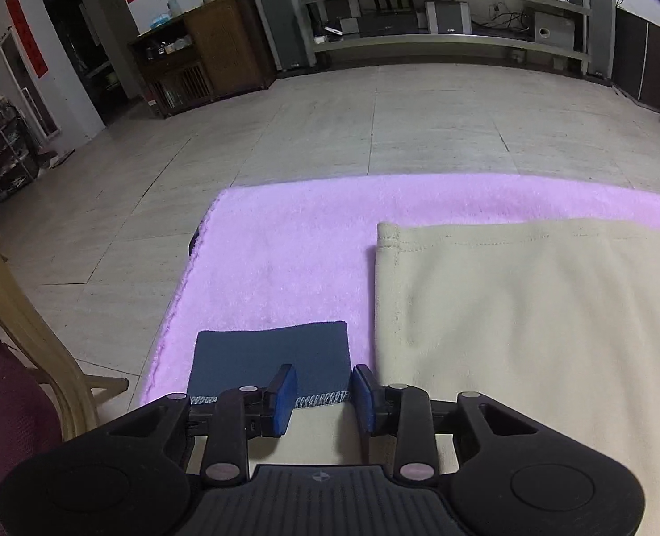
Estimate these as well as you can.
So how far is point 583,310 from point 324,31?
[a] 200 centimetres [b] 99 centimetres
[a]
How much distance separates the camera from point 324,31?
[a] 157 centimetres [b] 270 centimetres
[a]
I'd like to know the distance between point 121,197 and point 473,436.
[a] 68 centimetres [b] 160 centimetres [c] 104 centimetres [d] 44 centimetres
[b]
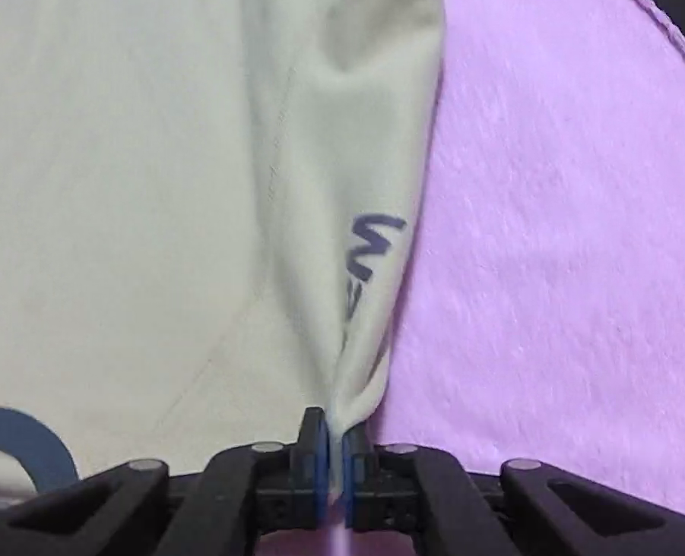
So how far is point 519,292 from point 477,368 (centimeters)? No need to be exact.
3 centimetres
How much distance separates the camera from point 382,544?
[a] 75 centimetres [b] 14 centimetres [c] 25 centimetres [d] 43 centimetres
[b]
I'd like to know the distance between point 650,408 and point 272,53.
[a] 10 centimetres [b] 21 centimetres
[b]
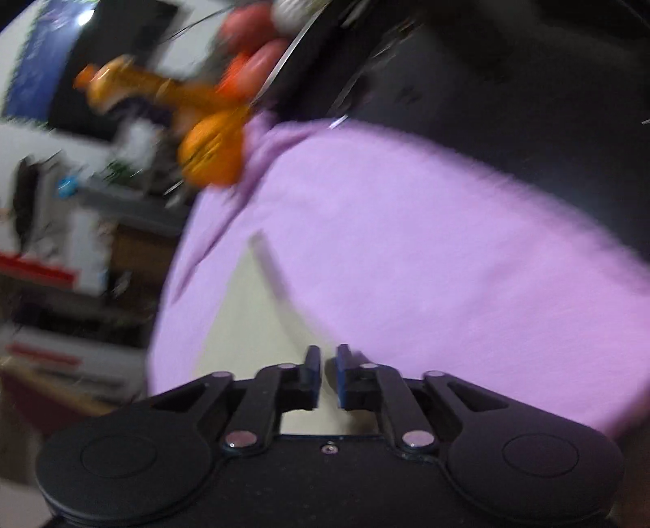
So how far is point 101,381 from point 147,270?
[a] 114 centimetres [b] 226 centimetres [c] 29 centimetres [d] 57 centimetres
[b]
How much distance separates the camera from point 289,89?
[a] 21 centimetres [b] 30 centimetres
[b]
I'd like to know the distance between point 504,415 and point 350,390.
[a] 11 centimetres [b] 5 centimetres [c] 23 centimetres [d] 48 centimetres
[b]
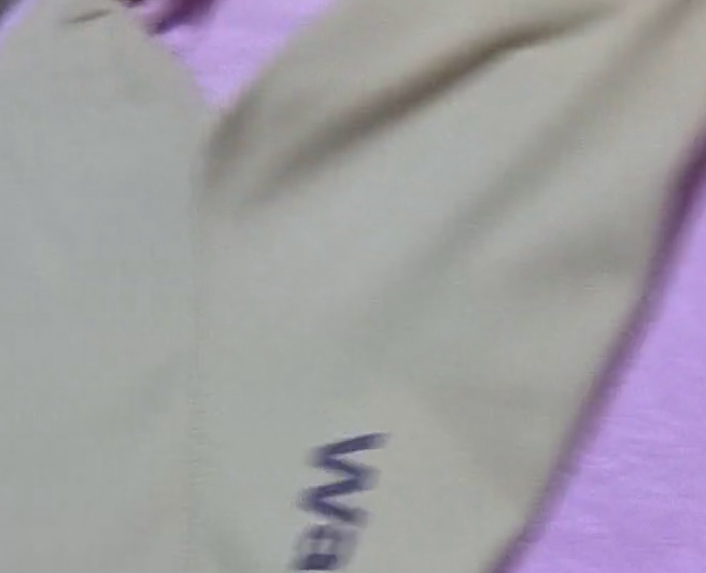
So how far is point 442,560 from point 696,209?
[a] 14 centimetres [b] 10 centimetres [c] 7 centimetres
[b]
How much distance separates the camera from point 294,320?
[a] 2 centimetres [b] 5 centimetres [c] 11 centimetres [d] 23 centimetres
[d]
I'd like to know the distance between point 200,259 and point 294,320.
[a] 12 centimetres [b] 5 centimetres
[b]
